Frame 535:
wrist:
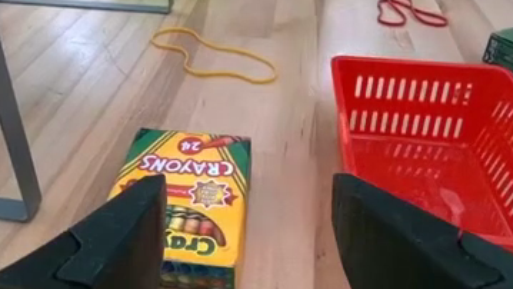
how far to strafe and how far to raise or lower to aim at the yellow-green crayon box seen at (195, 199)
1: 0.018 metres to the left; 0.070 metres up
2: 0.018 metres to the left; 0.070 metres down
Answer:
2
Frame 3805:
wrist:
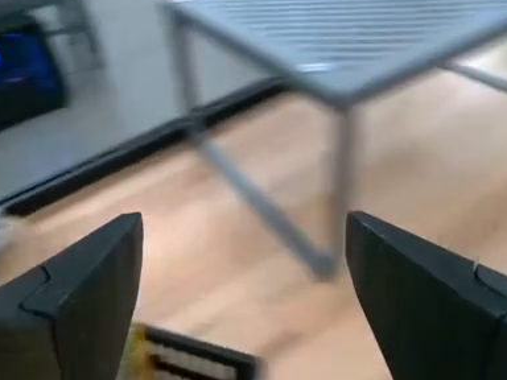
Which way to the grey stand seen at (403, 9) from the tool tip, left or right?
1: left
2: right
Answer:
2
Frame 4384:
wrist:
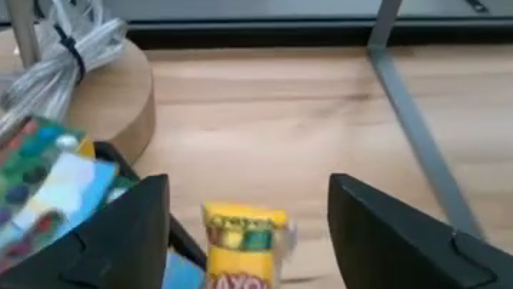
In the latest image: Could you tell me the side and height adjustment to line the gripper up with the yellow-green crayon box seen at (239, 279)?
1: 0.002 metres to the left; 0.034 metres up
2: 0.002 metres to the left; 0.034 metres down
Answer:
2
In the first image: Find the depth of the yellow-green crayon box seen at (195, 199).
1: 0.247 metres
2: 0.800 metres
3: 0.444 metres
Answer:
1
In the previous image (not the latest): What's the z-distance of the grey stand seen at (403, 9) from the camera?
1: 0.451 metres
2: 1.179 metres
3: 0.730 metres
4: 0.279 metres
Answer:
4
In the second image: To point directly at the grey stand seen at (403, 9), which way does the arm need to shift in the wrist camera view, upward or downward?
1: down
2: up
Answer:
2
